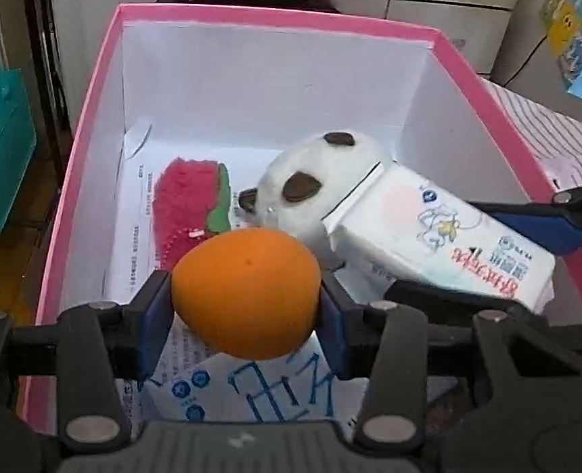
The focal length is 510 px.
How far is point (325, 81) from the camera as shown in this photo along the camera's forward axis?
1.030 ft

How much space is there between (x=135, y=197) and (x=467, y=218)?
205 mm

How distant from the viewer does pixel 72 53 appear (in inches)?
36.24

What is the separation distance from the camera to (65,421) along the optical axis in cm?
6.2

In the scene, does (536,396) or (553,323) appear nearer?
(536,396)

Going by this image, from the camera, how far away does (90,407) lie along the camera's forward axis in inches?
2.59

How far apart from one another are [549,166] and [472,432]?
41.1 centimetres

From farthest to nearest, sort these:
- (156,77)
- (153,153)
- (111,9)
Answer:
1. (111,9)
2. (153,153)
3. (156,77)

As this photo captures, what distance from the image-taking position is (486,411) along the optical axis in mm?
68

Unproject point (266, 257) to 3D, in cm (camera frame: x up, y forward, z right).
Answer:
(-0.6, 13.3, -0.6)

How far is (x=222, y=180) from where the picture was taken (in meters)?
0.26

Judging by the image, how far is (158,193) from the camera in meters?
0.25

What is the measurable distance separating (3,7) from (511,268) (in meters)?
1.17

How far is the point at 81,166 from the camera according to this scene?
0.598 ft

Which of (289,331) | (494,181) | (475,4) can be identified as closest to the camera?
(289,331)

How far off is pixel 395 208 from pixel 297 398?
9.1 cm

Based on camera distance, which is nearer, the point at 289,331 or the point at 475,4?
the point at 289,331

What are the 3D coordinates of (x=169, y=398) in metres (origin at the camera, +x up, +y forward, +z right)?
(-0.071, 0.205, -0.050)

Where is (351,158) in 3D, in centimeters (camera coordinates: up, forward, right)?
(4.0, 25.7, 3.1)

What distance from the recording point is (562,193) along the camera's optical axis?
17.1 centimetres

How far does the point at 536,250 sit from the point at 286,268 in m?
0.10

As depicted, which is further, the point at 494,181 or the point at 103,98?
the point at 494,181

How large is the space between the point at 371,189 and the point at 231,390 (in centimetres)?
10.2
